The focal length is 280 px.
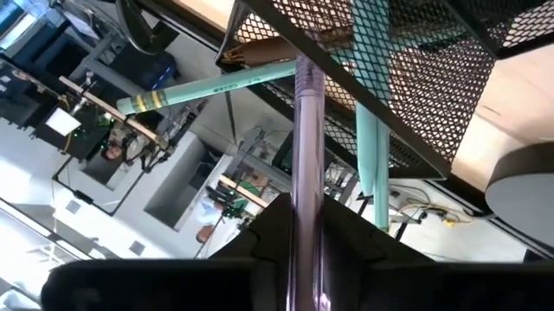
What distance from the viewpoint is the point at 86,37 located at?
132.47 inches

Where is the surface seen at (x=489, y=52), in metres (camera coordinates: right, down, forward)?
(0.090, -0.045, 0.119)

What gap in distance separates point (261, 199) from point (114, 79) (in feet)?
6.456

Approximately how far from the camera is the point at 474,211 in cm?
30.1

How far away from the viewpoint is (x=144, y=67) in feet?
9.718

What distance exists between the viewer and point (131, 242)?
3.483 meters

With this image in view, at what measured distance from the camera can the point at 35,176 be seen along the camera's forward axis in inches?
126.78

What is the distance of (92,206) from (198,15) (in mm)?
3849

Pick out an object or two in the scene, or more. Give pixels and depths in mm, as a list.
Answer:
- pink-purple pen (308,148): 93 mm

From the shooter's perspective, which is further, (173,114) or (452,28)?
(173,114)

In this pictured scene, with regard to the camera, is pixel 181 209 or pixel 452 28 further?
pixel 181 209

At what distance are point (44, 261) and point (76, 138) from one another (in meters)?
1.461

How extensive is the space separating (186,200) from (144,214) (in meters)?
0.546

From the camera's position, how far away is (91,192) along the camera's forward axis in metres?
3.359

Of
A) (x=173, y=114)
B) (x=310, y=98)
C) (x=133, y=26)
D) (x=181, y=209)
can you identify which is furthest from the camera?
(x=181, y=209)

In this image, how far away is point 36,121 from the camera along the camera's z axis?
10.238 ft

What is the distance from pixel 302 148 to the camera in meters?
0.093

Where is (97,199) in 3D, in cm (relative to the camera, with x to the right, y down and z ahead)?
(-220.7, 50.1, 337.9)
